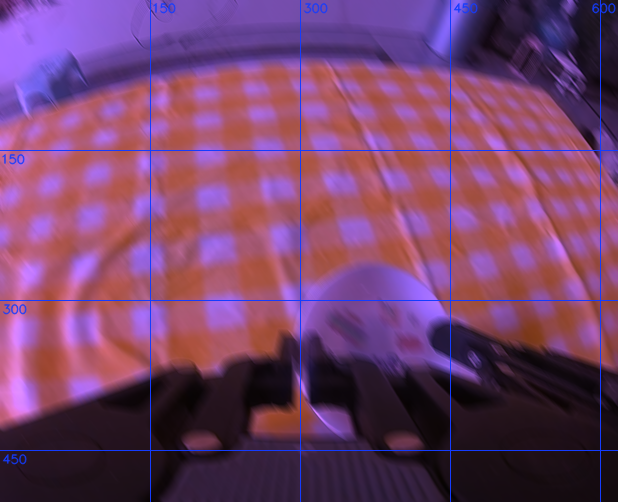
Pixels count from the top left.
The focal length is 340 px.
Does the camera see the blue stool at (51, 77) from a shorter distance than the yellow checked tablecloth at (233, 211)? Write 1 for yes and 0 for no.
0
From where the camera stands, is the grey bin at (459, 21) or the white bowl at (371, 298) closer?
The white bowl.
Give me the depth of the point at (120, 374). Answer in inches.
8.8 in from the camera.
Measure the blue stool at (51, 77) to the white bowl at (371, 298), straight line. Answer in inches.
Just about 47.0 in.
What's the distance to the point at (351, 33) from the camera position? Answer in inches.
The depth is 51.2 in.
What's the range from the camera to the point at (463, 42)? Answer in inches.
Depth: 48.6 in.
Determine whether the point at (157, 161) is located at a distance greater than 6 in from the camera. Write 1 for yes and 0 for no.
1
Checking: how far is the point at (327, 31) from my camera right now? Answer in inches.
It's roughly 50.5 in from the lens.
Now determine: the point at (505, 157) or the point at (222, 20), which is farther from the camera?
The point at (222, 20), I'd say.
